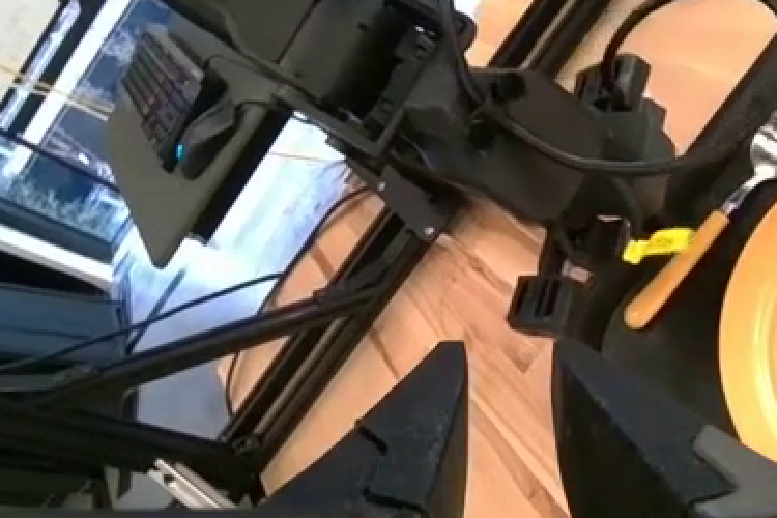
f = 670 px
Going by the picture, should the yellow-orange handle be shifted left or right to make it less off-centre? left
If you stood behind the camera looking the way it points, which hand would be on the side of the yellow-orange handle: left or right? right
